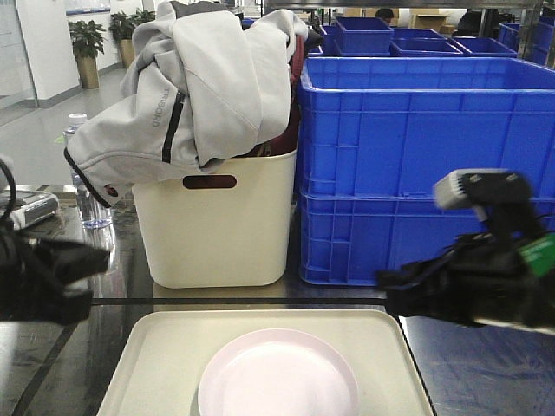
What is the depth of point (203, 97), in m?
0.481
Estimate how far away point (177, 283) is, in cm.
68.9
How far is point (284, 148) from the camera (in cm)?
63.2
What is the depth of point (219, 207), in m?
0.631
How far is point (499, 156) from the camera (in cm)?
60.5
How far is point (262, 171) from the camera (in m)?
0.607
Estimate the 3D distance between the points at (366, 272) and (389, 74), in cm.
41.3
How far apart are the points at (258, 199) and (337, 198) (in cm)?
11.7
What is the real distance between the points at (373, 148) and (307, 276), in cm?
24.2
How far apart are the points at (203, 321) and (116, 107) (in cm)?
32.3
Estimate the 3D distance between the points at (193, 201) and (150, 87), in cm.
18.3
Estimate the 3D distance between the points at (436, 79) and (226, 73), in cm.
52.8
